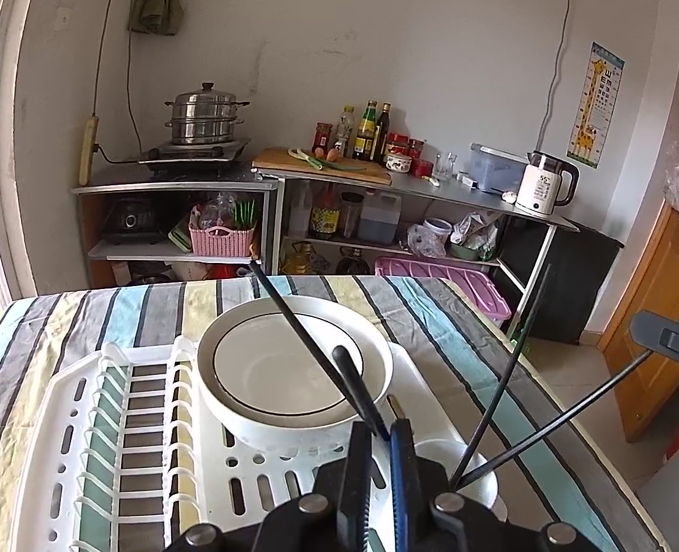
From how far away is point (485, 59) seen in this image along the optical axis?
130.9 cm

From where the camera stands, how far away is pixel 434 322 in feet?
1.587

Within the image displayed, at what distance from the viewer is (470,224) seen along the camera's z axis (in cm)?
149.6

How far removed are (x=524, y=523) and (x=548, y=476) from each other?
67mm

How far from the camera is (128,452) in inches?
9.49

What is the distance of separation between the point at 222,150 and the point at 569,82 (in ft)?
5.149

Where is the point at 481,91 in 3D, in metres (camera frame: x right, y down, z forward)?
(0.589, -0.841, 1.376)

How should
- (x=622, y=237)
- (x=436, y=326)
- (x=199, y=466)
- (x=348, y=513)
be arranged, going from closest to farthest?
(x=348, y=513), (x=199, y=466), (x=436, y=326), (x=622, y=237)

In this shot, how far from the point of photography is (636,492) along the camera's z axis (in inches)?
33.42

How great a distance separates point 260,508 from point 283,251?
4.297 ft

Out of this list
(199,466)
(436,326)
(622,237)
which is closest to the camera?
(199,466)

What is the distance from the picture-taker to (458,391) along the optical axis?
14.51 inches

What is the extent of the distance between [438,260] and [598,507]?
1387 millimetres

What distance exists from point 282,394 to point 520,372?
0.309 metres

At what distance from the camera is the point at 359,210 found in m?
1.491

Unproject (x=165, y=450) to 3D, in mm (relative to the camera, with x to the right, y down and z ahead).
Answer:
(-146, 134, 248)

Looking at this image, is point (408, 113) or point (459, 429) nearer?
point (459, 429)

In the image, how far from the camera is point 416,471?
8.1cm

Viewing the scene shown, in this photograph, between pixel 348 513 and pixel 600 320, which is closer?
pixel 348 513

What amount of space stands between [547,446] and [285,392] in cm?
27.2

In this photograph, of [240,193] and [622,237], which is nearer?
[240,193]

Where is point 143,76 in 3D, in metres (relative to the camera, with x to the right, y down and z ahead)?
(-0.847, -0.885, 1.228)

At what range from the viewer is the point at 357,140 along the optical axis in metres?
1.428
